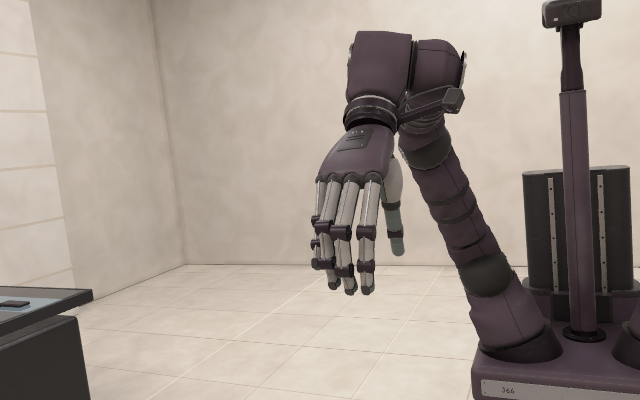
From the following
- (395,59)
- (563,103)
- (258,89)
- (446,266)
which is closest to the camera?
(395,59)

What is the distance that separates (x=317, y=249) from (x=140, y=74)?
6.193 meters

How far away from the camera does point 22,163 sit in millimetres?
4425

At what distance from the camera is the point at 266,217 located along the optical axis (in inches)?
237.47

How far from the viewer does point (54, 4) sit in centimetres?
504.4

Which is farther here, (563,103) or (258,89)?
(258,89)

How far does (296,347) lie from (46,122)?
317.3 cm

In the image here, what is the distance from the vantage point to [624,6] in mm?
4266

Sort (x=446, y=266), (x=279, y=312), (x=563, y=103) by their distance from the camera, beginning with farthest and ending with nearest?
(x=446, y=266) → (x=279, y=312) → (x=563, y=103)

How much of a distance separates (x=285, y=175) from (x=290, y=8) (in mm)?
1859

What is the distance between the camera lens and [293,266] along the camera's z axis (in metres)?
5.932

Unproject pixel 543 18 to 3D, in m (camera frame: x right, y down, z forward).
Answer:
(0.486, -0.394, 1.085)

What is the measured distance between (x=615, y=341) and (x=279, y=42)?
5.153 m

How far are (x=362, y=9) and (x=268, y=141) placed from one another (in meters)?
1.797

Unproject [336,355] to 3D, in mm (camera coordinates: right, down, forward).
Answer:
(110, 1036, 3329)

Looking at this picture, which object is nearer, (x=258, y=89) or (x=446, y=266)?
(x=446, y=266)

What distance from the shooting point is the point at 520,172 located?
15.726 ft

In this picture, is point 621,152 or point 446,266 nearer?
point 621,152

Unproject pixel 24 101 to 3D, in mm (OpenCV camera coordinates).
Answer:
(-2645, -882, 4470)

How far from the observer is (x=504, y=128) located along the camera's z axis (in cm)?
479.5

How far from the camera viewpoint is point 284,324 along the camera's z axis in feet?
13.176

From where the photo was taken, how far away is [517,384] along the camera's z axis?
3.279 ft

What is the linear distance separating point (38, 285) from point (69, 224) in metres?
0.774
